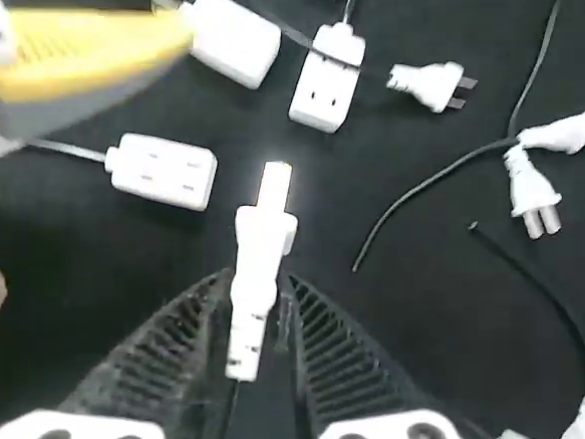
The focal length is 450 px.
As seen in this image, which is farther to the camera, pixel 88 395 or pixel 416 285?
pixel 416 285

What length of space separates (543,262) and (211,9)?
0.239m

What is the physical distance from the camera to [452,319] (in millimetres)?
268

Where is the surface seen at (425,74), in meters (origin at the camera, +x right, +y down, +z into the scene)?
(0.074, -0.080, 0.255)

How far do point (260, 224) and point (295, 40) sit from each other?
18.1cm

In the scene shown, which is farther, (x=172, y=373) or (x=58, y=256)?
(x=58, y=256)

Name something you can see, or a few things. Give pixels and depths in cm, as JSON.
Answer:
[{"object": "plug", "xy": [266, 229], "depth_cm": 11.6}]

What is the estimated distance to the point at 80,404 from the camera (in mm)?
79

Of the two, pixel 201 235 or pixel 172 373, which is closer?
pixel 172 373

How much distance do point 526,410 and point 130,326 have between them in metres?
0.232

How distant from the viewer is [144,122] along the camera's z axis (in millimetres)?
254

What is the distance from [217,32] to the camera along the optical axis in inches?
9.57

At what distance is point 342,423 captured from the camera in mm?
75

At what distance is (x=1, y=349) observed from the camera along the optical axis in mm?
239

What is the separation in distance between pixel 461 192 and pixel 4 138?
0.232 m

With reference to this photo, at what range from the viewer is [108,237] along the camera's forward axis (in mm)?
249

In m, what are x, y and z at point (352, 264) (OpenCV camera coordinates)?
(0.035, 0.026, 0.263)

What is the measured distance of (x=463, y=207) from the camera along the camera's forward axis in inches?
10.69
